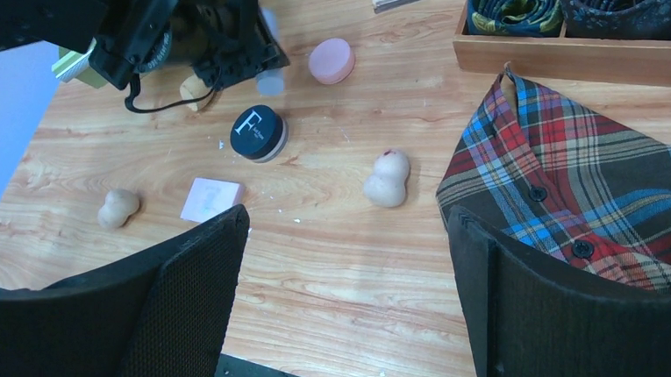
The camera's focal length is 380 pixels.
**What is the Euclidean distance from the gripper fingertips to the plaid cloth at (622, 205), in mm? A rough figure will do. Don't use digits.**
Two hundred sixteen millimetres

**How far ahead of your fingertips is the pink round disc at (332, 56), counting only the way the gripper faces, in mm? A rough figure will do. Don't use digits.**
Two hundred ninety-six millimetres

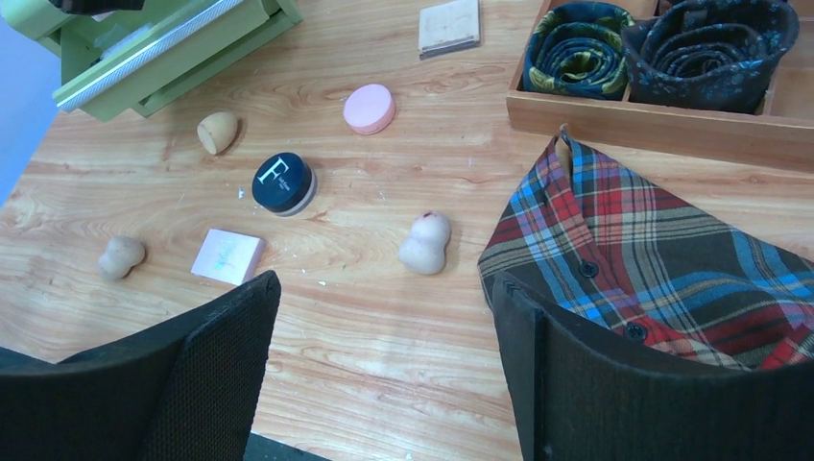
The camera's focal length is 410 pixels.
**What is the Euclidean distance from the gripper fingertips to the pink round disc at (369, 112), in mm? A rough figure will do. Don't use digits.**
Three hundred twelve millimetres

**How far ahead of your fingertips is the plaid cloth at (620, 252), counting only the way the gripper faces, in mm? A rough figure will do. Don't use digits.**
One hundred millimetres

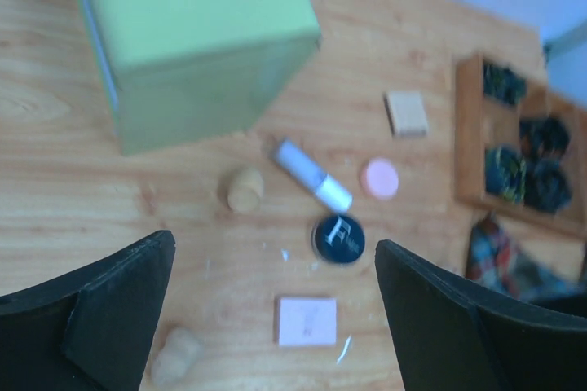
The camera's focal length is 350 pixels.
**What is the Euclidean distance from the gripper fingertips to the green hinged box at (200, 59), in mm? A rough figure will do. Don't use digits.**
One hundred forty-four millimetres

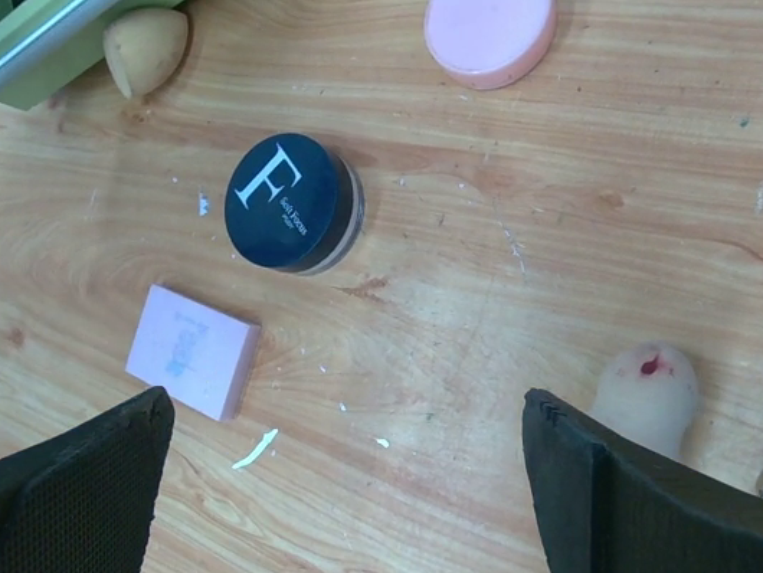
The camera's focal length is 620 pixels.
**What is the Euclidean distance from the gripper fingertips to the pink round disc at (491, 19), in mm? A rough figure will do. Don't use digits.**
One hundred eighty-nine millimetres

